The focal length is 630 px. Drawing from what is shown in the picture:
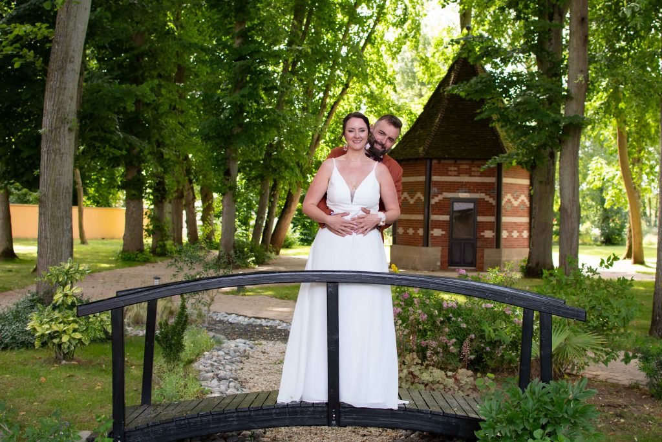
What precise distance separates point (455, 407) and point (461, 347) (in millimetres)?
2500

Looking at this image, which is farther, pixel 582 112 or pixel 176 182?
pixel 176 182

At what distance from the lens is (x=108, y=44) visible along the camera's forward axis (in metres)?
17.4

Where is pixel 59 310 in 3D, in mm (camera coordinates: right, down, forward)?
(-3004, 995, 6977)

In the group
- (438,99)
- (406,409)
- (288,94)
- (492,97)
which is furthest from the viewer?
(438,99)

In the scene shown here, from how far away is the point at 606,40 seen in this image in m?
17.2

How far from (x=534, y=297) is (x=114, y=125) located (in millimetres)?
12930

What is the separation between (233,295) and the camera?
14.3 meters

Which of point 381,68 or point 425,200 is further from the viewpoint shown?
point 381,68

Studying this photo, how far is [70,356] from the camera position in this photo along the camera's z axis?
24.8 ft

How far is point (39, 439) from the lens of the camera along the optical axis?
3867 mm

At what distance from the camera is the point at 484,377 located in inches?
280

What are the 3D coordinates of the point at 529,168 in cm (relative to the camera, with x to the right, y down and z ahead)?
(515, -136, 1636)

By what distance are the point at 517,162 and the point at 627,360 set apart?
9464 mm

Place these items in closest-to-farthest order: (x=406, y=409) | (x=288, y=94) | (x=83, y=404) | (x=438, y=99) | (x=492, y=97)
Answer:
(x=406, y=409), (x=83, y=404), (x=492, y=97), (x=288, y=94), (x=438, y=99)

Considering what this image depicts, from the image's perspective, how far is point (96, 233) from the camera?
130 ft

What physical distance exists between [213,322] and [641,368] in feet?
21.6

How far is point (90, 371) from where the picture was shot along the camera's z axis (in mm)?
7180

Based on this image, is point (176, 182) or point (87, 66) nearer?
point (87, 66)

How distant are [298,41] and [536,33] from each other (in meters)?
7.52

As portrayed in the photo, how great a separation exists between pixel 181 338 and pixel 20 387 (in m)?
1.64

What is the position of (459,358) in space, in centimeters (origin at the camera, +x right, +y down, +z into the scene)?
(144, 153, 701)

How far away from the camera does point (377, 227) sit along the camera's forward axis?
4.44 metres
